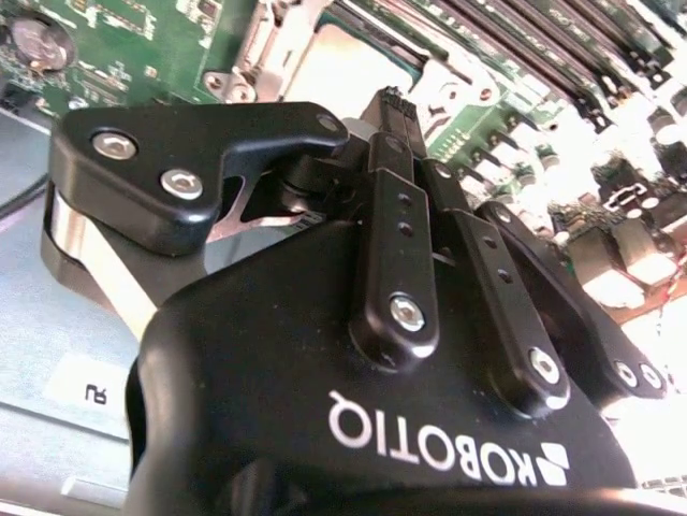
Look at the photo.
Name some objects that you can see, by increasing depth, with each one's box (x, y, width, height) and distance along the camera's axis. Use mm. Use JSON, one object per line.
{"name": "black memory slot", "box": [491, 0, 138, 96], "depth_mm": 148}
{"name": "black memory slot", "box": [434, 0, 175, 130], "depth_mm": 153}
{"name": "green circuit board", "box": [416, 0, 152, 166], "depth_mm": 163}
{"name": "green circuit board", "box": [0, 0, 254, 115], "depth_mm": 172}

